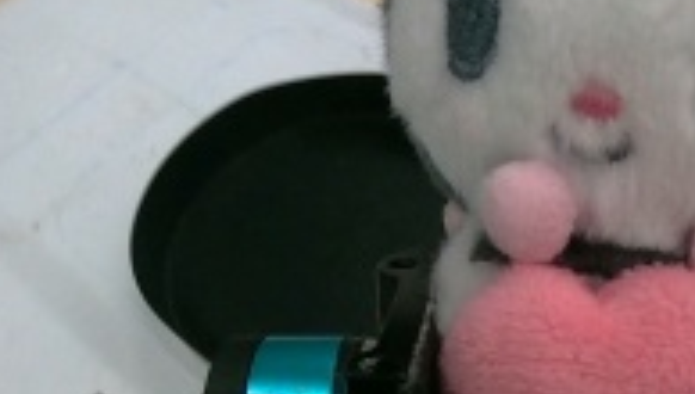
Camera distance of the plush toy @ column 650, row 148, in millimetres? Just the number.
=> 73
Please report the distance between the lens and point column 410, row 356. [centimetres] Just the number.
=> 7.8
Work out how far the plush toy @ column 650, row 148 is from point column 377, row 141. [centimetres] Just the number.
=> 31.8
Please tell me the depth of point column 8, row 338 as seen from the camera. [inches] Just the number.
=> 14.9
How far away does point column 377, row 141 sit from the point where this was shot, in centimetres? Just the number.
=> 39.0
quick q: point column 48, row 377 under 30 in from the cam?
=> Yep.
